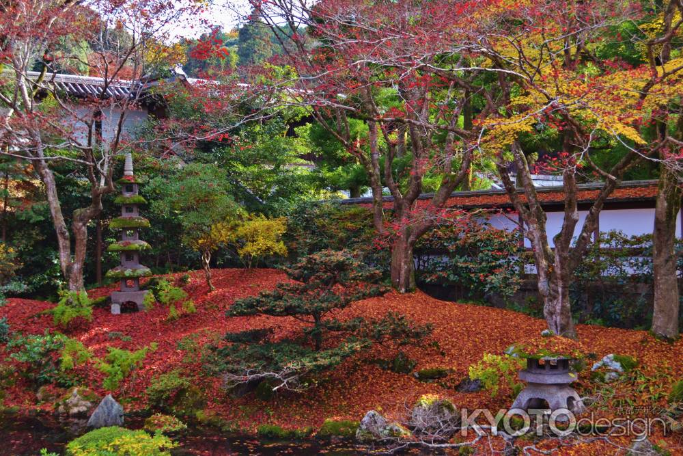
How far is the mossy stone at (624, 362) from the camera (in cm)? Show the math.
Endpoints: (614, 359), (636, 359)
True size ≈ 32.0 cm
Size in pixels = 636 − 614 = 22 px
Focal length ≈ 580 px
Depth = focal length × true size / size in pixels = 580 × 32.0 / 22 = 843.6 cm
